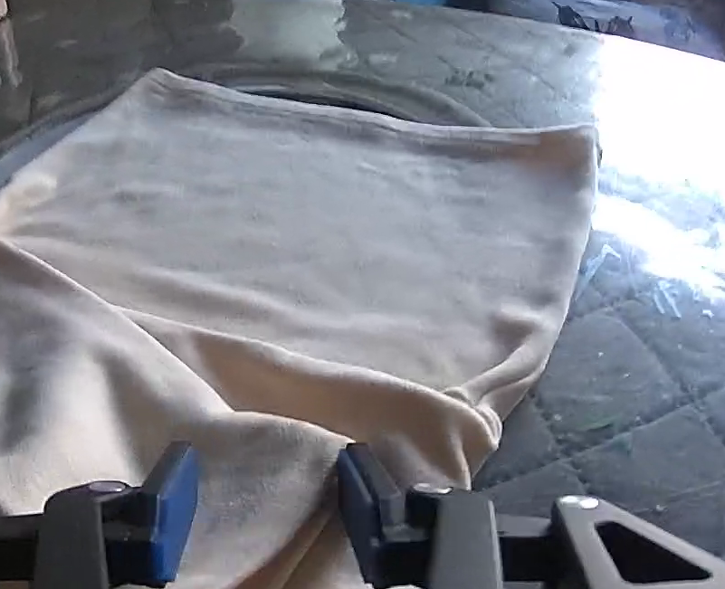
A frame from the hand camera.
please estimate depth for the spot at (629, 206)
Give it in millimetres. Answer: around 306 millimeters
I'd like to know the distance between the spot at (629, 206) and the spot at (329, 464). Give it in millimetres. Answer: around 222 millimeters
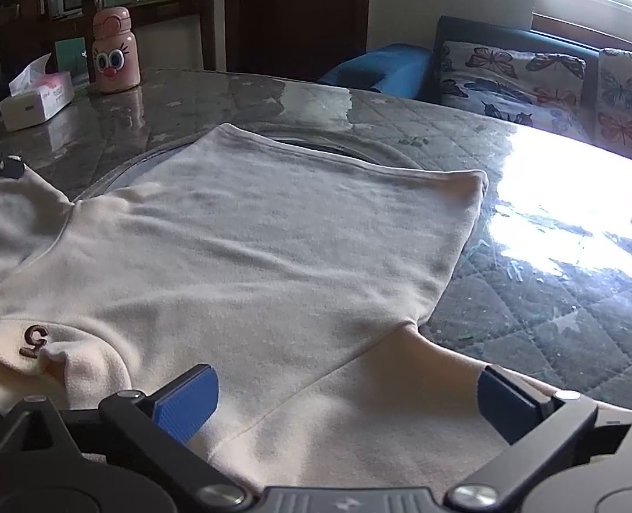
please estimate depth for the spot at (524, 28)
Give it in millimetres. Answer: around 1557 millimeters
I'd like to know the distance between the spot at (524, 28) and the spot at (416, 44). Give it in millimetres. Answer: around 514 millimeters
